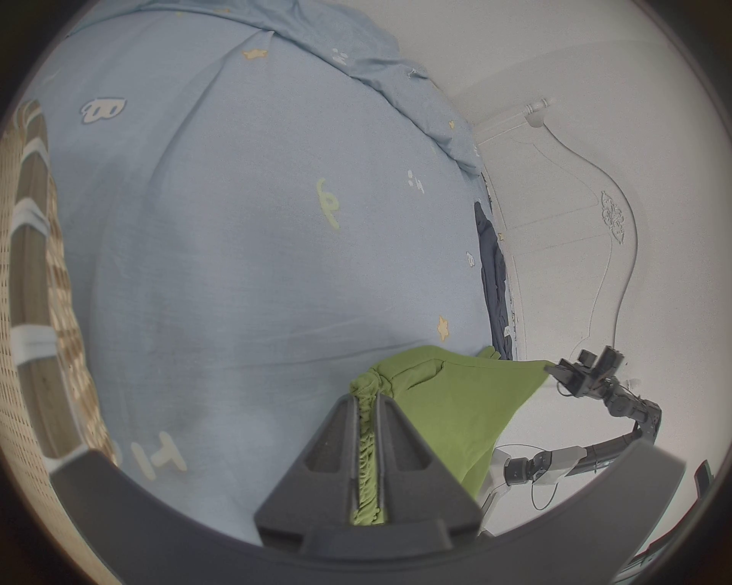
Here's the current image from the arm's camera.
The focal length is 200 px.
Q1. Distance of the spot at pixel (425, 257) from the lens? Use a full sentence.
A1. Looking through the camera, the spot at pixel (425, 257) is about 273 millimeters away.

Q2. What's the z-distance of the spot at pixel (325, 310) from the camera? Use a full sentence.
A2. In this image, the depth of the spot at pixel (325, 310) is roughly 152 millimeters.

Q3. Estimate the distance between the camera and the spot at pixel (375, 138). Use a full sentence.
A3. Looking through the camera, the spot at pixel (375, 138) is about 245 millimeters away.

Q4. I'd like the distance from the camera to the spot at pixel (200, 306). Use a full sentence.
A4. The estimated depth of the spot at pixel (200, 306) from the camera is 93 millimeters.

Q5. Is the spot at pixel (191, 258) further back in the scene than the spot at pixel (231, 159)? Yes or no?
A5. no

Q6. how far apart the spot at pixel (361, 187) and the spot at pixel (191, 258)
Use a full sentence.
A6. In the real scene, the spot at pixel (361, 187) and the spot at pixel (191, 258) are separated by 179 millimeters, point to point.

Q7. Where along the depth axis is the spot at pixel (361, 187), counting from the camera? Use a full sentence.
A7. The camera sees the spot at pixel (361, 187) at a depth of 205 millimeters.

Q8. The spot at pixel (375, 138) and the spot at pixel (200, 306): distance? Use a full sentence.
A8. The distance of the spot at pixel (375, 138) from the spot at pixel (200, 306) is about 300 millimeters.

